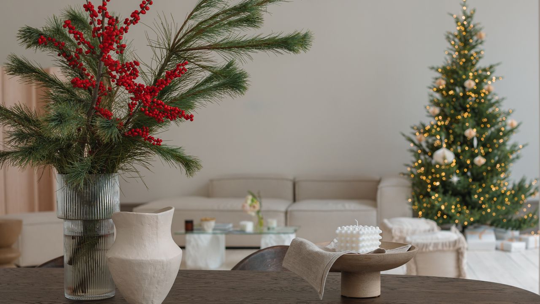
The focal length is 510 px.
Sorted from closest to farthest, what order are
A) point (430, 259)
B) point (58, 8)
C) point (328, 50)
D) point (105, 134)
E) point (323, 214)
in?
point (105, 134), point (58, 8), point (430, 259), point (323, 214), point (328, 50)

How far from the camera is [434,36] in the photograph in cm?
590

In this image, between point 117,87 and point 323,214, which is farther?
point 323,214

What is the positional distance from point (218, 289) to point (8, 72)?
2.17 ft

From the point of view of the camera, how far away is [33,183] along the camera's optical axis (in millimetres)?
5238

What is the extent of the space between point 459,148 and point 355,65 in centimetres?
170

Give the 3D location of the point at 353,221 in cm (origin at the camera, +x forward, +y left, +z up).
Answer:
(507, -83, -68)

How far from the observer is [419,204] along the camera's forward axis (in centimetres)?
493

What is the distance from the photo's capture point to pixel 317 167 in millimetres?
6141

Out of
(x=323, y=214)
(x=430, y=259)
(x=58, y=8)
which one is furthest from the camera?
(x=323, y=214)

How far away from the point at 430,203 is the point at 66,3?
355 centimetres

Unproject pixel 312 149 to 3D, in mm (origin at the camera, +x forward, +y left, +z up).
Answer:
(6145, -512, 28)

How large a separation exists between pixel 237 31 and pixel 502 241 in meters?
3.55

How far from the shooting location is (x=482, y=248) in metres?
4.89

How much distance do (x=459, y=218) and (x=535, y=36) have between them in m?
2.43

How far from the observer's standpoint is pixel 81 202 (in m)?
1.04

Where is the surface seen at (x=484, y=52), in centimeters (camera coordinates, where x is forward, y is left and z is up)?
(582, -243, 113)

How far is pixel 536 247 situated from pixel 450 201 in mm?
1076

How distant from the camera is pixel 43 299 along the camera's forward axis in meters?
1.06

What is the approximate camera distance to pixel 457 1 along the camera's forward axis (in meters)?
5.89

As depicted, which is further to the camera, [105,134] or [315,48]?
[315,48]

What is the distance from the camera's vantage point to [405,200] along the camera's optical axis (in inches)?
195

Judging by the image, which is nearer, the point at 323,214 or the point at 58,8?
the point at 58,8
